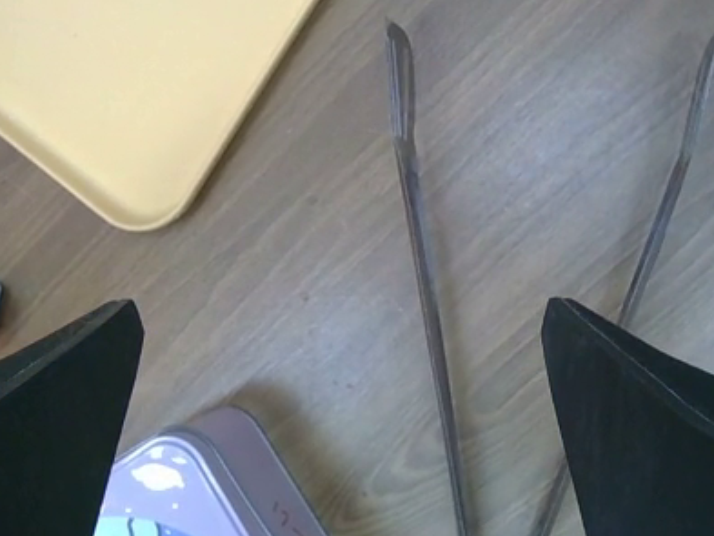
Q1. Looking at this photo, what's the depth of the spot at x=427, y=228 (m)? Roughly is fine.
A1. 0.34 m from the camera.

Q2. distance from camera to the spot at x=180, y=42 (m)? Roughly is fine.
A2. Depth: 0.37 m.

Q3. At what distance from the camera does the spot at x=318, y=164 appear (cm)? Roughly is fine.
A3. Roughly 35 cm.

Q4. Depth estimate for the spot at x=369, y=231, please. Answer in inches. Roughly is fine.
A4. Depth: 14 in.

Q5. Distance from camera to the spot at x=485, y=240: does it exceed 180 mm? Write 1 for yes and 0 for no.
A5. 1

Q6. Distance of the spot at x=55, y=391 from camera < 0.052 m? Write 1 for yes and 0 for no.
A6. 0

